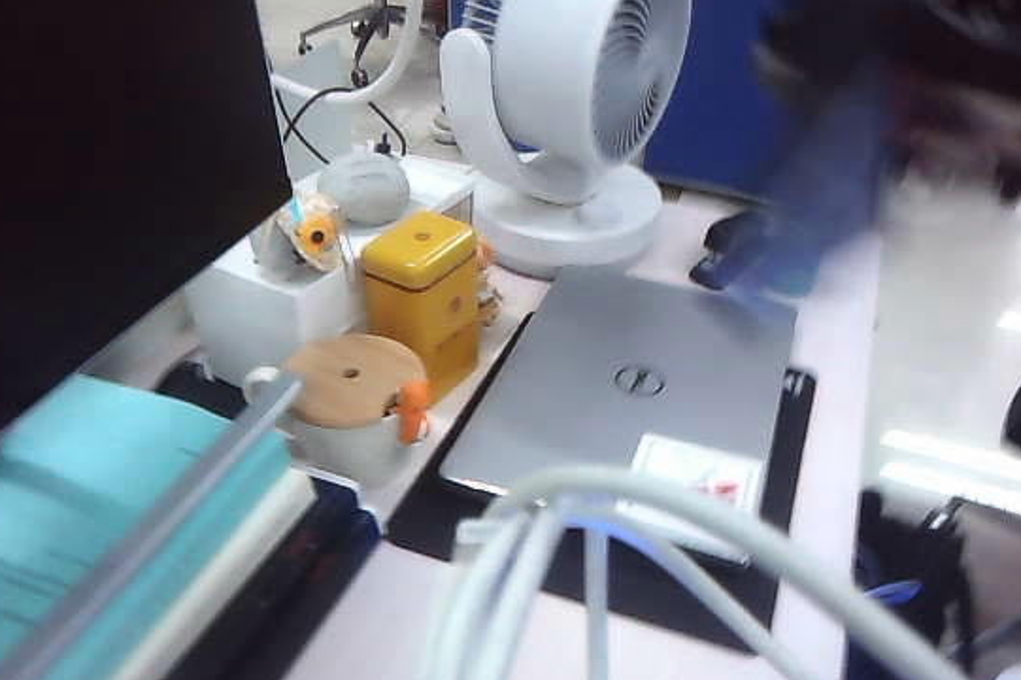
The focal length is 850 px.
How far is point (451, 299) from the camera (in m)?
0.681
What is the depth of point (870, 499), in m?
1.213
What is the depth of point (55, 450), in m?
0.518
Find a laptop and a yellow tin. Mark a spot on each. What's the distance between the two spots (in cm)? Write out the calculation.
Laptop: at (640, 384), depth ≈ 71.4 cm
Yellow tin: at (421, 280), depth ≈ 63.8 cm
Difference in the image plane ≈ 18.7 cm
Depth difference = 71.4 - 63.8 = 7.6 cm
Straight-line distance = sqrt(difference in the image plane^2 + depth difference^2) = sqrt(18.7^2 + 7.6^2) = 20.2 cm
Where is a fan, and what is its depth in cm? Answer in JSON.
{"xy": [567, 93], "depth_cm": 72.9}
